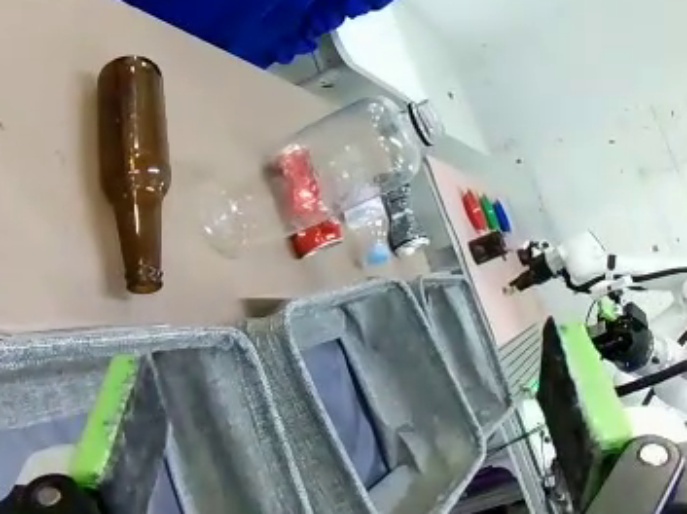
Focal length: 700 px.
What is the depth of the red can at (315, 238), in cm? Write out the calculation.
Physical span ~ 5.8 cm
Edge pixels: (293, 248), (341, 228)
Span in the image = sqrt((341 - 293)**2 + (248 - 228)**2) = 52 px
Depth = focal length * physical span / span in the image = 700 * 5.8 / 52 = 78.1 cm
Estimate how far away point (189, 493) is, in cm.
44.9
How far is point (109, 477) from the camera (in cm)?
10.2
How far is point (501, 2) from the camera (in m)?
3.184
